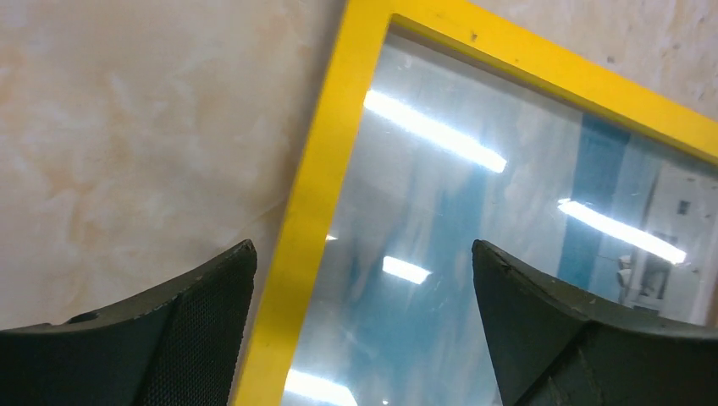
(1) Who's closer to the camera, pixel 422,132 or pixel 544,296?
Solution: pixel 544,296
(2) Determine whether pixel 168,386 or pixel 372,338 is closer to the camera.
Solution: pixel 168,386
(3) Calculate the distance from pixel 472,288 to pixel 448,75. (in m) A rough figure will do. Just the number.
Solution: 0.12
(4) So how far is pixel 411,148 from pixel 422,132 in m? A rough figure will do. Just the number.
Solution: 0.01
